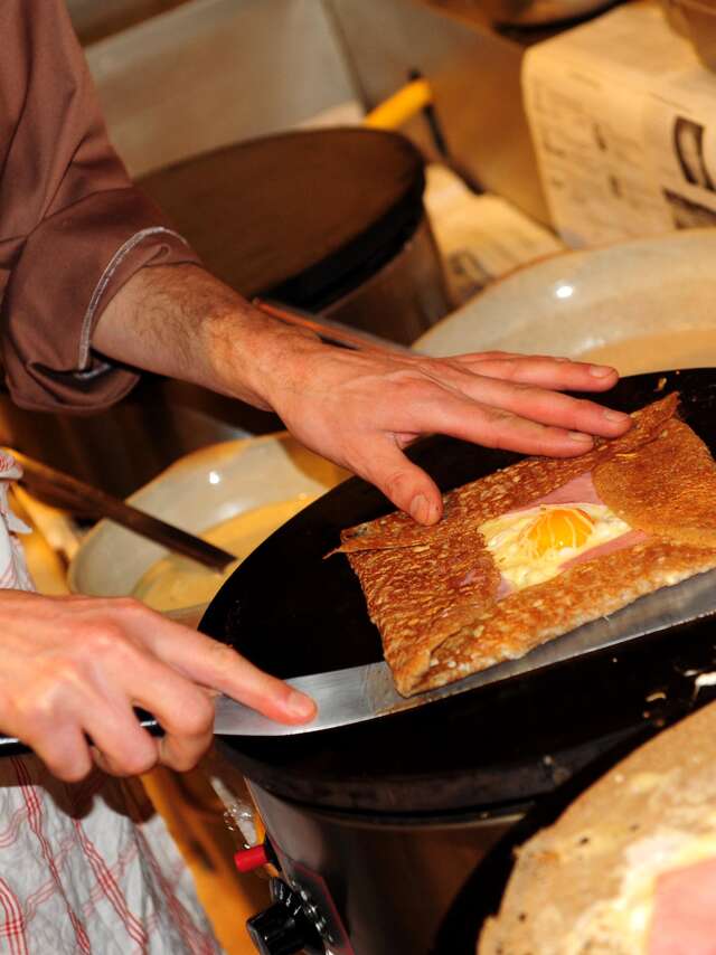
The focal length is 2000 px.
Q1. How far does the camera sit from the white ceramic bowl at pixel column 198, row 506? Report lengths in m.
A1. 1.82

